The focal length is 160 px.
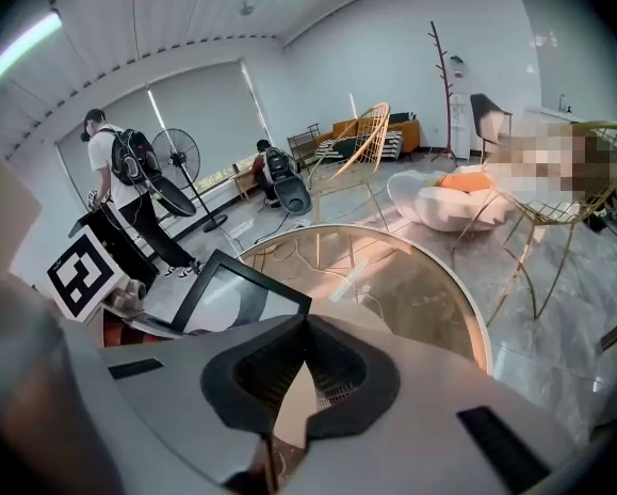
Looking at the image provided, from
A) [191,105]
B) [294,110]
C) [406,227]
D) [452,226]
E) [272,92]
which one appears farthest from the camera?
[294,110]

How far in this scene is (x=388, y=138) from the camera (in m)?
1.864

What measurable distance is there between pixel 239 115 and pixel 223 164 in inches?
41.84

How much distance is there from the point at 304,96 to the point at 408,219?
3846 mm

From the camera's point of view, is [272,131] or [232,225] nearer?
[232,225]

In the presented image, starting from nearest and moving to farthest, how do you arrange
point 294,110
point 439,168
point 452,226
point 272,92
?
point 452,226
point 439,168
point 272,92
point 294,110

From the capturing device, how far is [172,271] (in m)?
1.523

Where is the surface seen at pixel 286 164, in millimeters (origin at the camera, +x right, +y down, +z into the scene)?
(-257, -957, 1733)

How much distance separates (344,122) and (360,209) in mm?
2578

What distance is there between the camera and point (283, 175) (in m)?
1.764

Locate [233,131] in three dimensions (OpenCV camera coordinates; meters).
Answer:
(-1.459, -2.262, 2.574)

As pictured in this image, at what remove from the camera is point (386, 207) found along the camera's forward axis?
125.9cm

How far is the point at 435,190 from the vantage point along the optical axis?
66.0 cm

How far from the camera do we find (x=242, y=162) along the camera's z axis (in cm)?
291.9

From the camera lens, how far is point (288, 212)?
69.72 inches

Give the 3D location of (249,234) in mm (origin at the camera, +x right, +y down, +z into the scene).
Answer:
(-625, -140, 1662)

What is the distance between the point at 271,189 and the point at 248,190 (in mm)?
1303

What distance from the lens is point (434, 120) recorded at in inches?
67.08

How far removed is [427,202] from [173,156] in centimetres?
267.7

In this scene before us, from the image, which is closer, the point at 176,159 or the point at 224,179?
the point at 176,159

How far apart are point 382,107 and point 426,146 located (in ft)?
8.110

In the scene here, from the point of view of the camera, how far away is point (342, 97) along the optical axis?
246.1 centimetres
